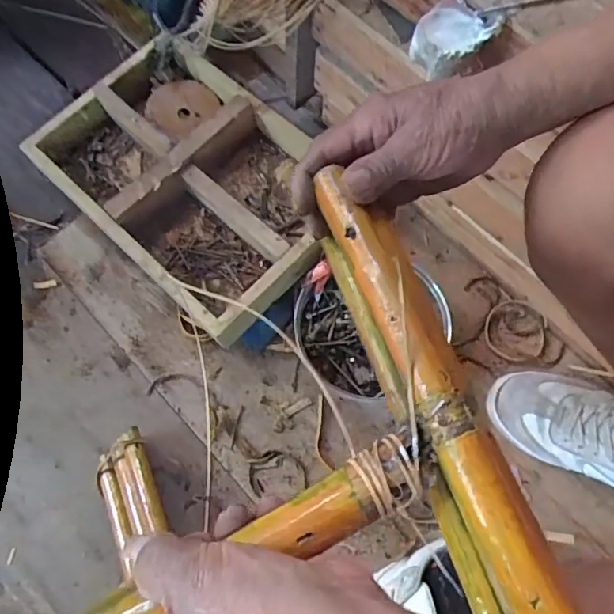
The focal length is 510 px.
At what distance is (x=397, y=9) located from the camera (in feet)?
1.591

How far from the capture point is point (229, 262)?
62.0 cm

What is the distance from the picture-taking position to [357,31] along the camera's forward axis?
496 mm

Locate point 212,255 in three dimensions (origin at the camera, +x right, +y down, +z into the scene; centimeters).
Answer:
(-11.5, -6.2, 62.5)

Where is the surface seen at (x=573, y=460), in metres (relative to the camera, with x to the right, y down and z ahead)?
(0.279, 0.161, 0.539)

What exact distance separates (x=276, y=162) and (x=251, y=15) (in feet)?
0.566

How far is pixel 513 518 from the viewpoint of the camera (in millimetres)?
213

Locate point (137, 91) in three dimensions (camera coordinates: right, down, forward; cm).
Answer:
(-23.4, -29.8, 70.9)

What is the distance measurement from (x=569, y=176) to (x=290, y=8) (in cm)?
33.9

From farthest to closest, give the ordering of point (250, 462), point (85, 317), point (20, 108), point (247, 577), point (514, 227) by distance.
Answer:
point (20, 108)
point (85, 317)
point (250, 462)
point (514, 227)
point (247, 577)

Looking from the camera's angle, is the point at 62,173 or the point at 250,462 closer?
the point at 250,462

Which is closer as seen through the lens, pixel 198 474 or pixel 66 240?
pixel 198 474

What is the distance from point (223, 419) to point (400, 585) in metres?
0.256

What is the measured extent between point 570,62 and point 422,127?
88 millimetres

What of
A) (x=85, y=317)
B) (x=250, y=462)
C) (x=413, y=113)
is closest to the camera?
(x=413, y=113)

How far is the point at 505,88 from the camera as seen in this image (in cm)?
28.7

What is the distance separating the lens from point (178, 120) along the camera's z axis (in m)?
0.693

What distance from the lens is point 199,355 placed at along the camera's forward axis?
0.617 meters

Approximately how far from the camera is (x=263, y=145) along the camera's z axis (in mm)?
674

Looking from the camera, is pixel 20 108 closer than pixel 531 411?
No

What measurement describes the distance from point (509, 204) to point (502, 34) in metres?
0.158

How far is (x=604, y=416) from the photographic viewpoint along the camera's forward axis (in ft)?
1.747

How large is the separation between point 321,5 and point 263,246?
250mm
